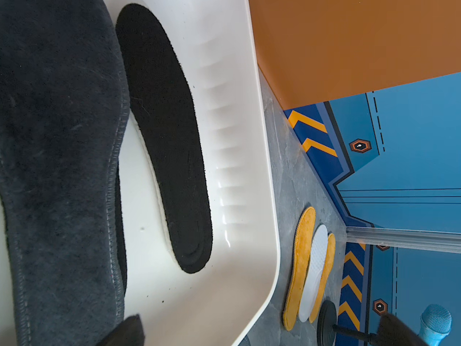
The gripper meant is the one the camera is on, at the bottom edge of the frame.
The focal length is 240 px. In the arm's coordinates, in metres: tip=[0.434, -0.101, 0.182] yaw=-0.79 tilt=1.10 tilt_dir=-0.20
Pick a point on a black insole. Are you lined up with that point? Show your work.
Black insole: pixel (162, 107)
Where the gripper would land if it went straight down: (90, 276)
Error right in the image ≈ 0.060 m
Error up in the image ≈ 0.132 m
Image right, in the arm's axes = (cos(yaw), sin(yaw)) = (cos(-0.79), sin(-0.79)) = (0.704, -0.710)
Image up, in the arm's axes = (-sin(yaw), cos(yaw)) = (0.710, 0.704)
Move = error right * image right + error up * image up = 0.060 * (0.704, -0.710) + 0.132 * (0.710, 0.704) = (0.136, 0.050) m
Target = tip + move = (0.434, -0.101) + (0.136, 0.050) = (0.570, -0.051) m
Length of the move = sqrt(0.136^2 + 0.050^2) = 0.145 m
Lined up (within 0.02 m)? 0.145 >= 0.02, so no
